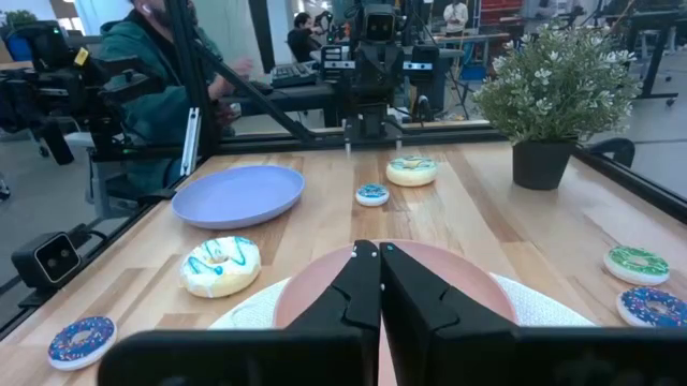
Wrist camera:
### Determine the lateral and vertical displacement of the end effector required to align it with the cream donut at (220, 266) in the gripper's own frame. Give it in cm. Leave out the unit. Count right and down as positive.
(-13.6, 13.4)

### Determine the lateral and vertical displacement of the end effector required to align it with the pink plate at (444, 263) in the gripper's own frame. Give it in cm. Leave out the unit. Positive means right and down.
(8.9, 12.9)

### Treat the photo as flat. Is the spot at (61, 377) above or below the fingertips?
below

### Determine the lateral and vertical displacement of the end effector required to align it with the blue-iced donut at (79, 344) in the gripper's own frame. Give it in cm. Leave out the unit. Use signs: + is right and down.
(-23.1, 16.2)

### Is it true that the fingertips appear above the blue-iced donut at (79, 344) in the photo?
yes

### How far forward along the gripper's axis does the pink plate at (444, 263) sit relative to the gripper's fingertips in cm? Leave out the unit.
20.5

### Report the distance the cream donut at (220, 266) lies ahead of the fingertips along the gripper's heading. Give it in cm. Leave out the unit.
20.7

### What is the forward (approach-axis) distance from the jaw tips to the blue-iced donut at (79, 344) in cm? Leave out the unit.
13.0

